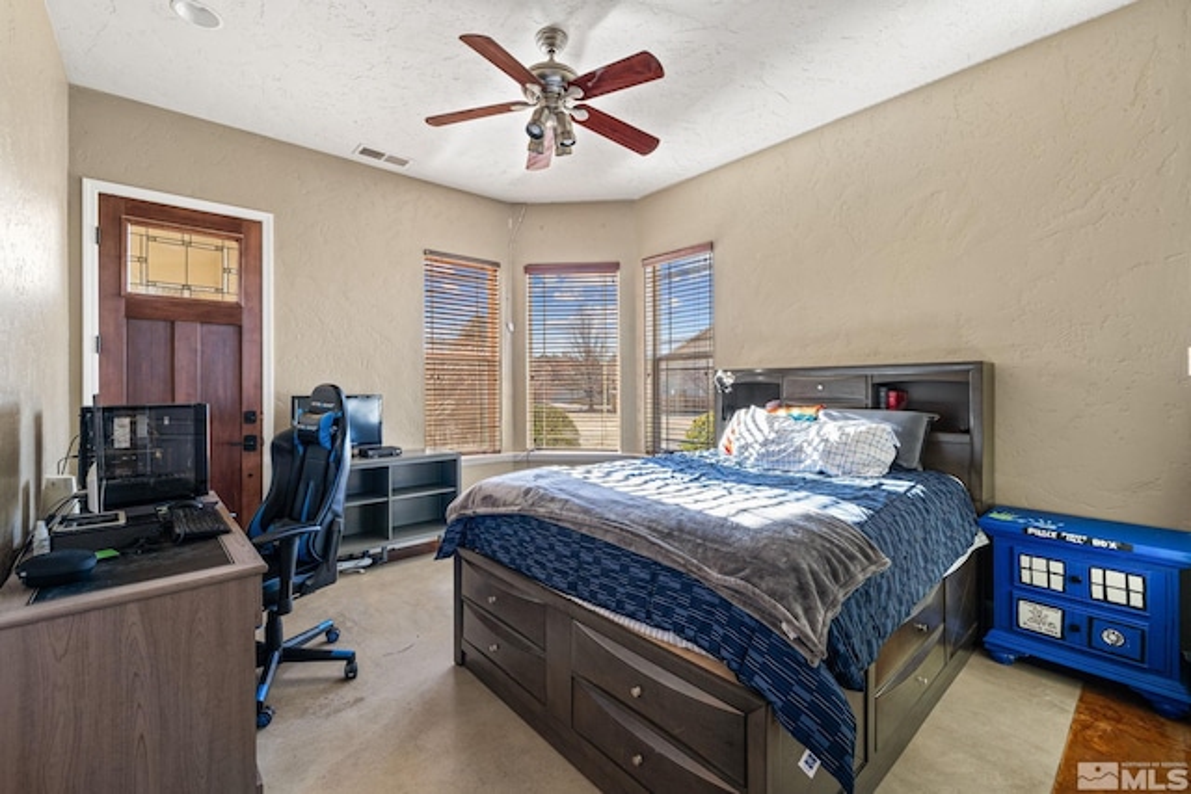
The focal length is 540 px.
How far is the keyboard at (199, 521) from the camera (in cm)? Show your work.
Endpoints: (170, 530), (227, 522)
Actual size ~ 20.5 cm
Size in pixels = sqrt((227 - 170)**2 + (530 - 522)**2) = 58 px
Distance = focal length * actual size / size in pixels = 540 * 20.5 / 58 = 190.9 cm
